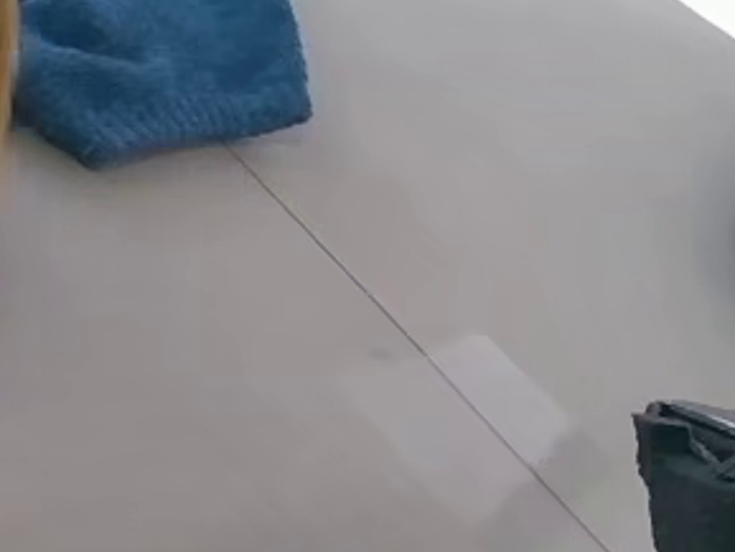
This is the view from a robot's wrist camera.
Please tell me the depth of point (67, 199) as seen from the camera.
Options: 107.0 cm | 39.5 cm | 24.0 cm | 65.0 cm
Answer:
24.0 cm
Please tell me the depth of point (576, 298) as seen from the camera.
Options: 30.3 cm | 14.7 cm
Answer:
30.3 cm
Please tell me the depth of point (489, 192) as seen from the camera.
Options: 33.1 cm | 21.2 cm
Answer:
33.1 cm
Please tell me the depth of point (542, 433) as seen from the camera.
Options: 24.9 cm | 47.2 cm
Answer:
24.9 cm
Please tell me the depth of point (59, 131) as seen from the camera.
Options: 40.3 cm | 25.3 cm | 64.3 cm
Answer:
25.3 cm
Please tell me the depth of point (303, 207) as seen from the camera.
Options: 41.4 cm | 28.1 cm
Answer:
28.1 cm
